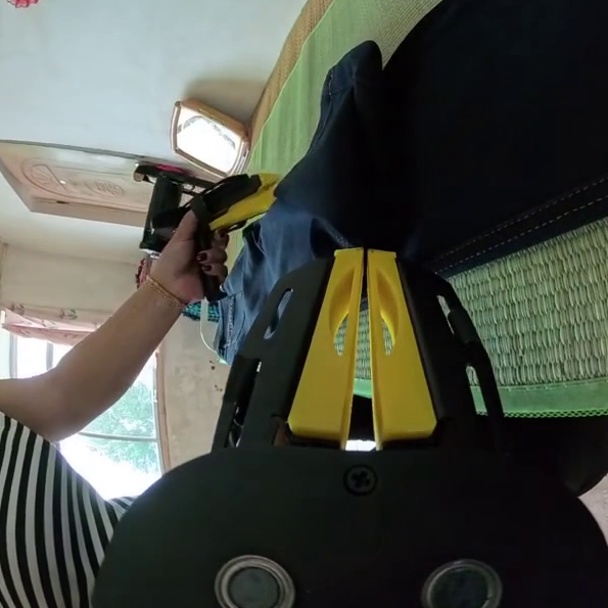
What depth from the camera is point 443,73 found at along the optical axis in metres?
0.168

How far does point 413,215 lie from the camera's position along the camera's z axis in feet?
0.691

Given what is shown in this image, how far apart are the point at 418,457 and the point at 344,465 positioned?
0.015 m

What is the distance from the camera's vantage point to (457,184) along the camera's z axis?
169 mm

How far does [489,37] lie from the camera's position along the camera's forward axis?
4.79 inches

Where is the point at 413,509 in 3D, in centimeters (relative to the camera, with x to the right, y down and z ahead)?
(1.8, 3.8, 4.3)

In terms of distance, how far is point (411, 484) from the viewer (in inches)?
1.84

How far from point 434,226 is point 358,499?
19.1 centimetres

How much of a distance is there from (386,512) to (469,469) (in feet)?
0.060

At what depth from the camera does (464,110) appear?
15.6 cm

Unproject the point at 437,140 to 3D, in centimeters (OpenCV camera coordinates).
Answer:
(10.1, -12.6, 18.3)

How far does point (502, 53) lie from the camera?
0.117m

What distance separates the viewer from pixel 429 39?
17.5cm

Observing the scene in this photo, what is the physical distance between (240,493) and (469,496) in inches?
1.69

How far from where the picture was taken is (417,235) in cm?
20.5

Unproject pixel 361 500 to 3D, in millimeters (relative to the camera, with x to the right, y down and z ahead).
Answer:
(9, 37, 46)
